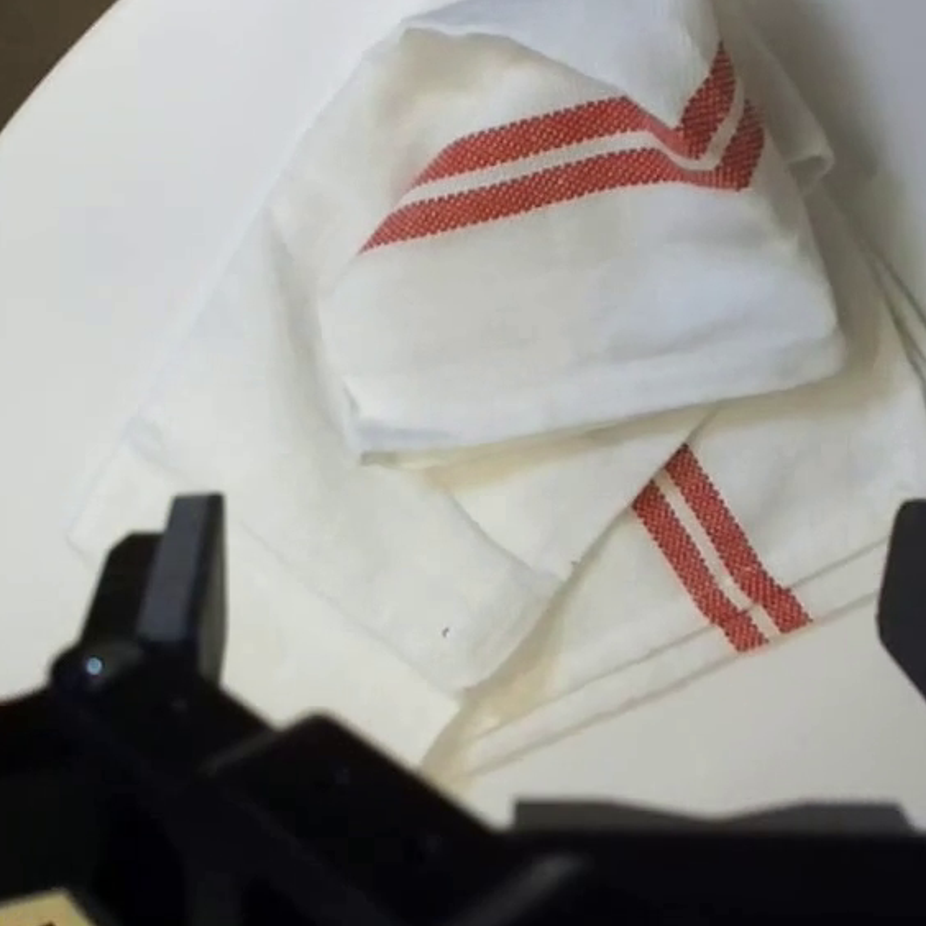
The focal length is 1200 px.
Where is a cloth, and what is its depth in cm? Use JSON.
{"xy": [522, 316], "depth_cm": 33.6}
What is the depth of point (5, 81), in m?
1.320
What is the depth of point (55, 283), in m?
0.424
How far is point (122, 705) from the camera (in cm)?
10.7
